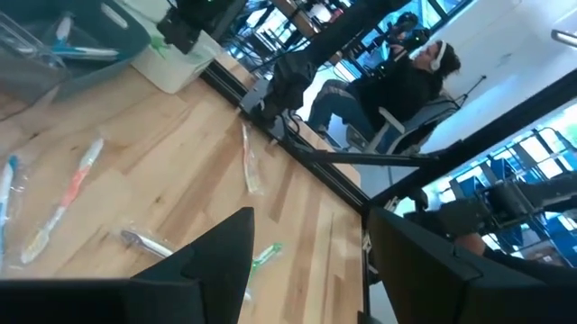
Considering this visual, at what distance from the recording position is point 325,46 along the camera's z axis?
56.8cm

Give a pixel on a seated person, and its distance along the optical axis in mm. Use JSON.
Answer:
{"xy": [396, 81], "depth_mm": 2055}

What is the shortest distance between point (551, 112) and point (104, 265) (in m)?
0.75

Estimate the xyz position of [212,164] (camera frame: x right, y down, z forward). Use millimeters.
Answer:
(-136, -1, 509)

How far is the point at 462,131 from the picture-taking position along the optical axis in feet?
13.65

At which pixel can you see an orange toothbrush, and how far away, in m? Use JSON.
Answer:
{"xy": [69, 195], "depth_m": 0.326}

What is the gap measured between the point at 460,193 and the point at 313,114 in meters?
3.21

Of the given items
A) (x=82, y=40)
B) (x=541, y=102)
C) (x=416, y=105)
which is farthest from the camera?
(x=416, y=105)

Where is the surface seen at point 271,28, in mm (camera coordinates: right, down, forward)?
(-179, -1313, 2792)

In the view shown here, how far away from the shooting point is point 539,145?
4.02 metres

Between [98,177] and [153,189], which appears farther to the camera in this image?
[153,189]

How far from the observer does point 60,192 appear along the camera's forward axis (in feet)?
1.06

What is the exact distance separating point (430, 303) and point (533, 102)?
656 millimetres

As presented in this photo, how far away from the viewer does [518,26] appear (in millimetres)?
3565

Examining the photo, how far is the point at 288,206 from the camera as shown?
58.4 cm

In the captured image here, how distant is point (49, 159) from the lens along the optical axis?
33.3 centimetres

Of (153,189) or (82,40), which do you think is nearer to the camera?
(153,189)

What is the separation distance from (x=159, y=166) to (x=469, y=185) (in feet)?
16.11

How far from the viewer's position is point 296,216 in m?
0.58
